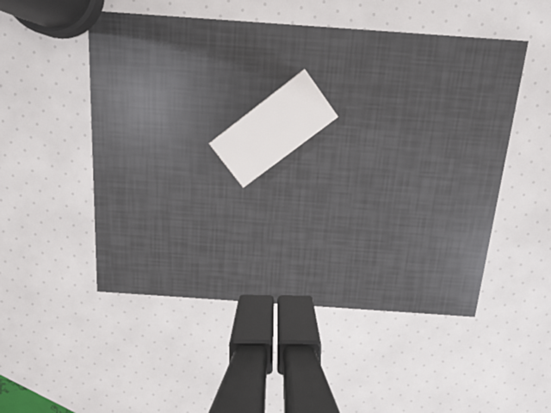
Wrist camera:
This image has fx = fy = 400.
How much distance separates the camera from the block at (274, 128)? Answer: About 14.1 inches.
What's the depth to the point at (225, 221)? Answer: It's roughly 16.9 inches from the lens.
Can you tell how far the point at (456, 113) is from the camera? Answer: 15.8 inches.
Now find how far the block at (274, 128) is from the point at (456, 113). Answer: Around 7.4 inches, point to point.
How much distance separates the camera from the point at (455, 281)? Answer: About 17.3 inches from the camera.
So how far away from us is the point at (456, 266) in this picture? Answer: Looks like 17.2 inches.
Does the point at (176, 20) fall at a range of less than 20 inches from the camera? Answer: Yes.
